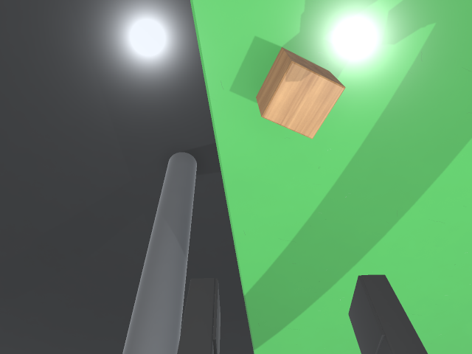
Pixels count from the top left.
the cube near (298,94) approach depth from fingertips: 16 centimeters
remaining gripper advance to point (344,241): 20 centimeters
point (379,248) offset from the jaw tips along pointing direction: 20 centimeters
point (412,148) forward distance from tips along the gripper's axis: 21 centimeters
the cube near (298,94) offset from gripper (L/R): right: 3 centimeters
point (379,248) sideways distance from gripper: right: 15 centimeters
